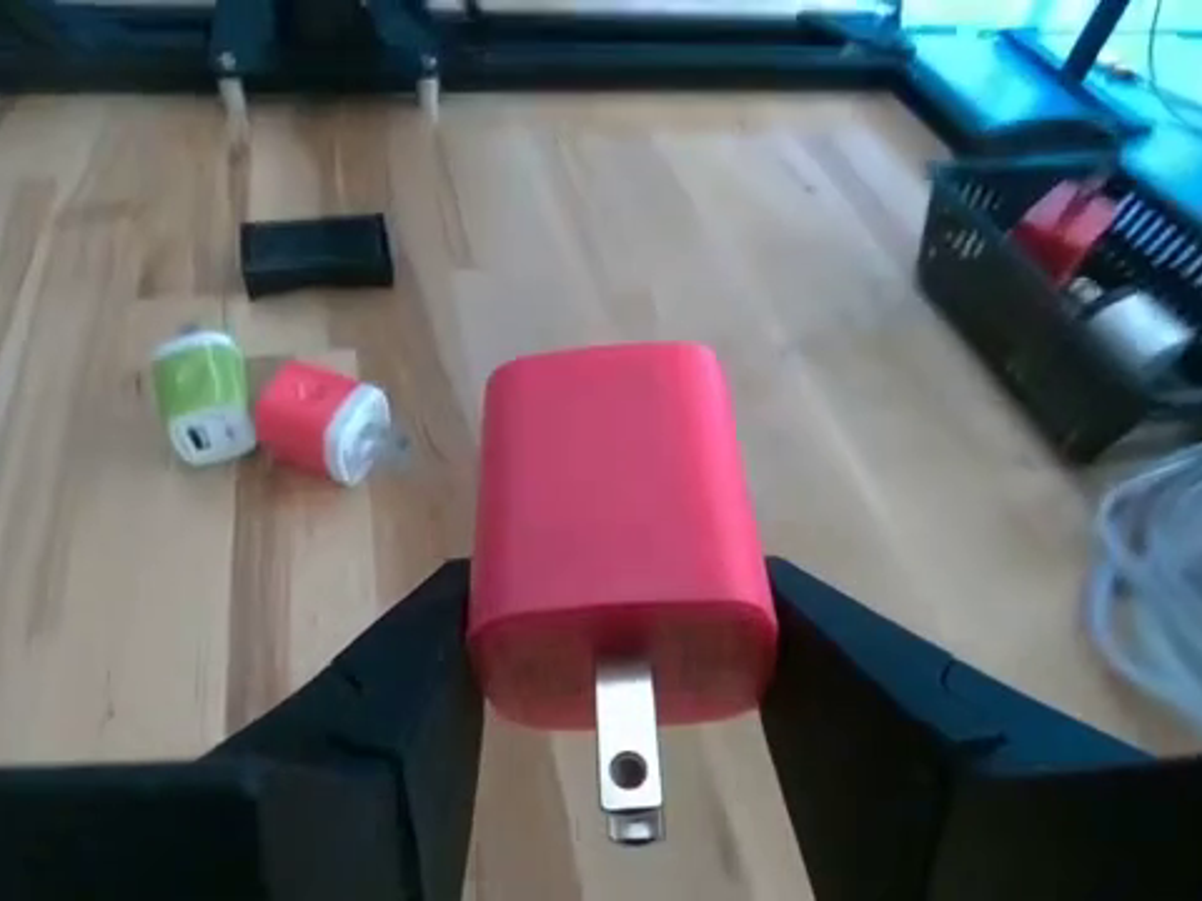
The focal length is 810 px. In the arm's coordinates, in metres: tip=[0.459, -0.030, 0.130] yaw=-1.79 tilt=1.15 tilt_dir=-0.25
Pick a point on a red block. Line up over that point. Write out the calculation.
Red block: pixel (617, 514)
Going straight down, the gripper lands at: (630, 587)
Error right in the image ≈ -0.006 m
Error up in the image ≈ -0.012 m (measured parallel to the ground, though from here the point appears above the landing spot)
Image right, in the arm's axes = (cos(yaw), sin(yaw)) = (cos(-1.79), sin(-1.79)) = (-0.217, -0.976)
Image up, in the arm's axes = (-sin(yaw), cos(yaw)) = (0.976, -0.217)
Move = error right × image right + error up × image up = -0.006 × (-0.217, -0.976) + (-0.012) × (0.976, -0.217) = (-0.010, 0.008) m
Target = tip + move = (0.459, -0.030) + (-0.010, 0.008) = (0.449, -0.022) m
Distance to move = √((-0.010)² + 0.008²) = 0.013 m
Lined up before the move (within 0.02 m)? 0.013 < 0.02, so yes
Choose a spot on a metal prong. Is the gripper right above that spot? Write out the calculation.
Metal prong: pixel (624, 739)
Going straight down, the gripper lands at: (630, 587)
Error right in the image ≈ -0.005 m
Error up in the image ≈ -0.030 m
Image right, in the arm's axes = (cos(yaw), sin(yaw)) = (cos(-1.79), sin(-1.79)) = (-0.217, -0.976)
Image up, in the arm's axes = (-sin(yaw), cos(yaw)) = (0.976, -0.217)
Move = error right × image right + error up × image up = -0.005 × (-0.217, -0.976) + (-0.030) × (0.976, -0.217) = (-0.028, 0.011) m
Target = tip + move = (0.459, -0.030) + (-0.028, 0.011) = (0.431, -0.019) m
Distance to move = √((-0.028)² + 0.011²) = 0.030 m
Lined up (within 0.02 m)? 0.030 ≥ 0.02, so no
